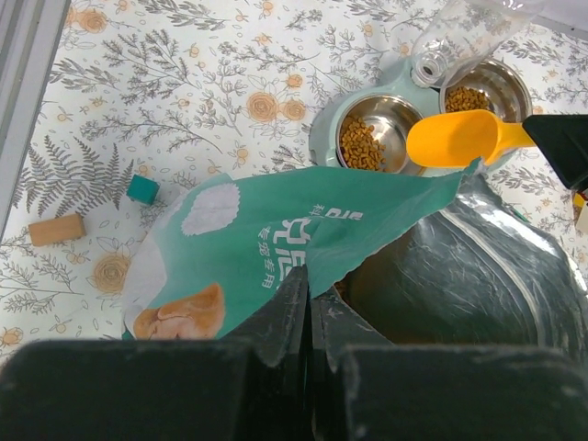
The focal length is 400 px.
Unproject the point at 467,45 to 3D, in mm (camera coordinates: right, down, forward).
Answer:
(180, -181, 400)

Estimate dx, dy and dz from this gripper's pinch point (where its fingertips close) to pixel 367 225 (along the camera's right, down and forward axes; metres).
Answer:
(0.024, -0.018, 0.010)

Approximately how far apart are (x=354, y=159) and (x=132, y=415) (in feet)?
1.557

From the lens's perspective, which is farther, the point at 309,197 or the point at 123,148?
the point at 123,148

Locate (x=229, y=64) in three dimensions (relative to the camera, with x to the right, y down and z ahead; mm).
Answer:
(-81, -196, 503)

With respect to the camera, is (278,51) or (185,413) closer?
(185,413)

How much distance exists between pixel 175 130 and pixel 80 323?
0.244m

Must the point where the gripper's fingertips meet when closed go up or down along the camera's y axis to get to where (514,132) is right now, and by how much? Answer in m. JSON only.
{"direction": "up", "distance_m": 0.103}

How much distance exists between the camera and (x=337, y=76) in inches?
20.65

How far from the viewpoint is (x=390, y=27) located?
0.546m

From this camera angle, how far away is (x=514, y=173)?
55.0 centimetres

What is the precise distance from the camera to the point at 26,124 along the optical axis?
0.463m

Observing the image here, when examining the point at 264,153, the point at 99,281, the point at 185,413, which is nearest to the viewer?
the point at 185,413

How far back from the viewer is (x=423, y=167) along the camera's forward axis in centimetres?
46.6

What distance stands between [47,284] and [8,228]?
0.243 feet

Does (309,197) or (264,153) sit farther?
(264,153)

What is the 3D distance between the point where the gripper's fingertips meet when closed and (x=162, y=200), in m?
0.362

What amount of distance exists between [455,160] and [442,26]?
0.143 m

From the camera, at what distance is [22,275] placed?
0.439 m

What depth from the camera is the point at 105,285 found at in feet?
1.474

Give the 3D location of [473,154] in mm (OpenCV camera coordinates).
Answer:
(185, -68, 398)

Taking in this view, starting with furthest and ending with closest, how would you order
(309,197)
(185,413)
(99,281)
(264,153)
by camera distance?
1. (264,153)
2. (99,281)
3. (309,197)
4. (185,413)

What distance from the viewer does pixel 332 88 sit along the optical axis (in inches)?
20.51

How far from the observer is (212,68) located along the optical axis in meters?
0.499

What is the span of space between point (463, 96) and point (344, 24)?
0.624 ft

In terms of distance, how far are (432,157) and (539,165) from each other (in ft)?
0.788

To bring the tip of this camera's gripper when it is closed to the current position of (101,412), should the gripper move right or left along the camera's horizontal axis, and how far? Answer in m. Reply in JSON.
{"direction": "left", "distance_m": 0.020}
